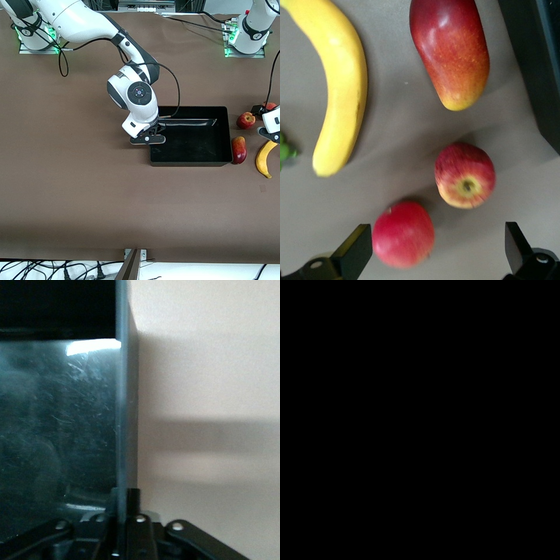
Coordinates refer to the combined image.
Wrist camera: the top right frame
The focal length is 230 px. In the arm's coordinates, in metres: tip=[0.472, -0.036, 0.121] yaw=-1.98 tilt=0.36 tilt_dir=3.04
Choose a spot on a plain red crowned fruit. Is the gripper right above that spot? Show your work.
Plain red crowned fruit: pixel (403, 234)
Going straight down, the gripper lands at: (433, 148)
Gap right in the picture ≈ -0.042 m
Gap up in the picture ≈ -0.082 m
Picture right, in the arm's axes = (cos(yaw), sin(yaw)) = (cos(-1.98), sin(-1.98)) = (-0.398, -0.917)
Picture up, in the arm's axes = (-sin(yaw), cos(yaw)) = (0.917, -0.398)
Move = gap right * picture right + gap up * picture up = -0.042 * (-0.398, -0.917) + (-0.082) * (0.917, -0.398) = (-0.058, 0.071) m
New position = tip + move = (0.472, -0.036) + (-0.058, 0.071) = (0.414, 0.035) m
Distance to move = sqrt((-0.058)^2 + 0.071^2) = 0.092 m
Lined up (within 0.02 m)? 0.092 >= 0.02, so no
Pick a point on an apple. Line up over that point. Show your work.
Apple: pixel (465, 175)
Going straight down, the gripper lands at: (433, 148)
Gap right in the picture ≈ 0.031 m
Gap up in the picture ≈ -0.006 m
Picture right, in the arm's axes = (cos(yaw), sin(yaw)) = (cos(-1.98), sin(-1.98)) = (-0.398, -0.917)
Picture up, in the arm's axes = (-sin(yaw), cos(yaw)) = (0.917, -0.398)
Move = gap right * picture right + gap up * picture up = 0.031 * (-0.398, -0.917) + (-0.006) * (0.917, -0.398) = (-0.018, -0.026) m
New position = tip + move = (0.472, -0.036) + (-0.018, -0.026) = (0.454, -0.062) m
Distance to move = sqrt((-0.018)^2 + (-0.026)^2) = 0.032 m
Already lined up (within 0.02 m)? 0.032 >= 0.02, so no
